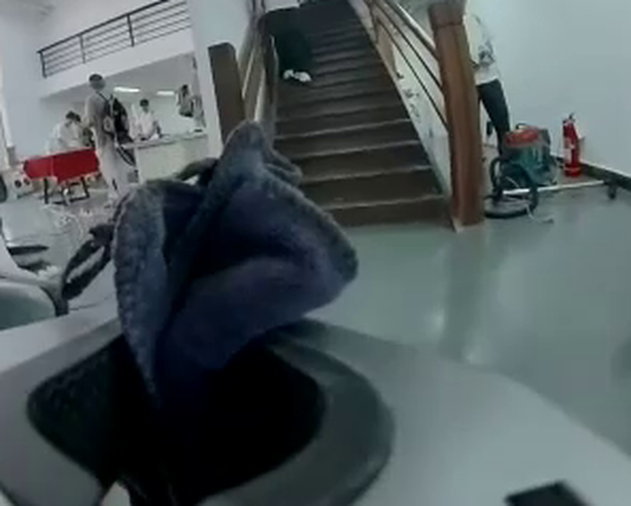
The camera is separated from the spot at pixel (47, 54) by 4.84 metres.
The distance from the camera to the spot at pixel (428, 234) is 1.97 metres.
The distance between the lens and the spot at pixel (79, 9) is 4.37 metres.
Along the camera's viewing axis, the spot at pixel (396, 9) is 2.37 metres out.
